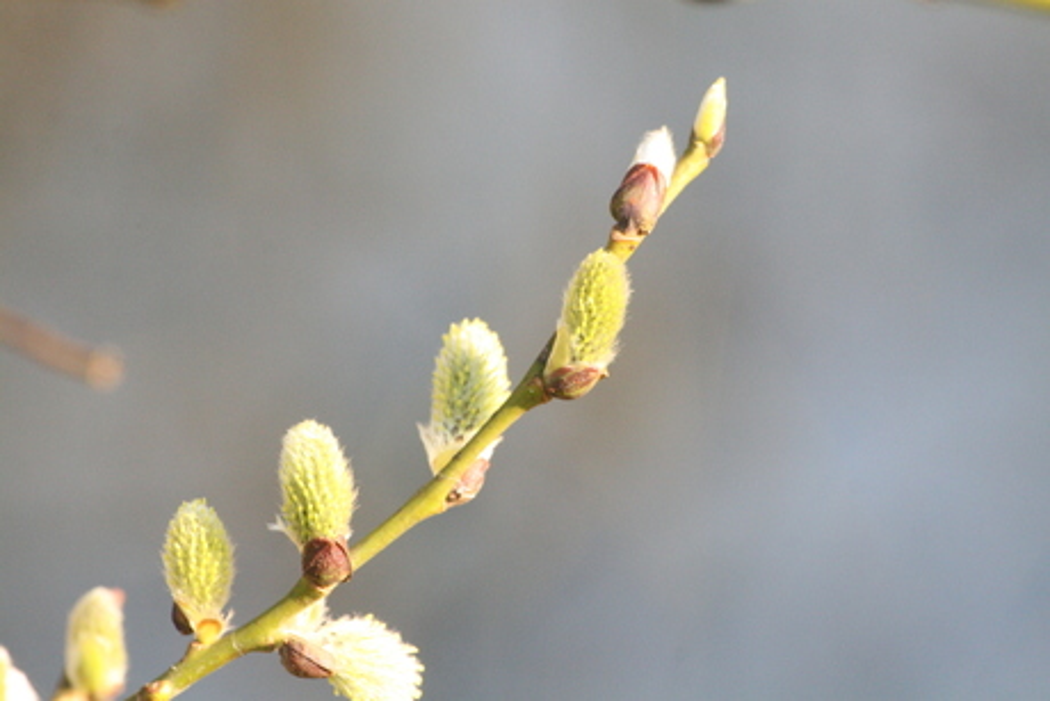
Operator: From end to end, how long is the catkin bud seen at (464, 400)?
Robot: The estimated length of the catkin bud seen at (464, 400) is 20 millimetres.
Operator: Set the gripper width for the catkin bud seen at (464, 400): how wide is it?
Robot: To grasp the catkin bud seen at (464, 400), the gripper must open about 8 millimetres.
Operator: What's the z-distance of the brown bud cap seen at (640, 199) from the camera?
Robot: The brown bud cap seen at (640, 199) sits 205 millimetres from the camera.
